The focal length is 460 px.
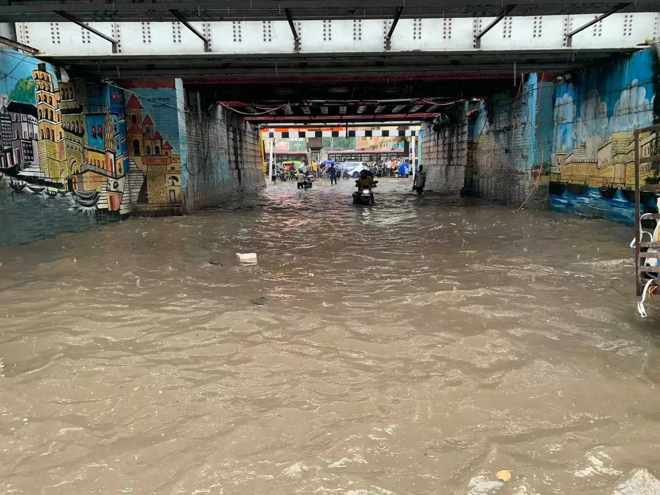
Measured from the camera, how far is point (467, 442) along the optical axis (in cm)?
286

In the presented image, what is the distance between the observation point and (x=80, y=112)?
12.2 meters

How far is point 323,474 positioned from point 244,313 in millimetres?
2809

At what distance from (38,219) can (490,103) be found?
16006 millimetres

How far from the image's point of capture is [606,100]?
1169 cm

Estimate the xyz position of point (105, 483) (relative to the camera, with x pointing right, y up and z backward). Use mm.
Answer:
(-1226, -1291, -2516)

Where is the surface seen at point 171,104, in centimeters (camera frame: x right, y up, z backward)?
(-492, 444, -1429)

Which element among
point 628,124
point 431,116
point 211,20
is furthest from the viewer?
point 431,116

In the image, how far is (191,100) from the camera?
16297 millimetres

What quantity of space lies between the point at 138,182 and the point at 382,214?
25.9ft

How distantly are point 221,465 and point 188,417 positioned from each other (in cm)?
59

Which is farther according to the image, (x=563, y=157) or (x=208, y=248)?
(x=563, y=157)

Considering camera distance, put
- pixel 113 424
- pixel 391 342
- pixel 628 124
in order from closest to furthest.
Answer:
1. pixel 113 424
2. pixel 391 342
3. pixel 628 124

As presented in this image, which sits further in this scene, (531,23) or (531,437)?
(531,23)

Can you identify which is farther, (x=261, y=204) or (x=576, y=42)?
(x=261, y=204)

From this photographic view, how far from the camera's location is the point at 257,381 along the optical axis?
364 centimetres

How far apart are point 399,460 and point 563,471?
91cm

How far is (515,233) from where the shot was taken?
10453mm

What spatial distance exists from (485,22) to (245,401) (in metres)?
10.1

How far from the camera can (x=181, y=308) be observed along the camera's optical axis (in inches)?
212

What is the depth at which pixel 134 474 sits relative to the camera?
8.49 feet

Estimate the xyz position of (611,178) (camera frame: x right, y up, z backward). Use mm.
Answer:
(7061, 1741, -11562)

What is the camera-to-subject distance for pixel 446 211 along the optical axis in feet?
51.3
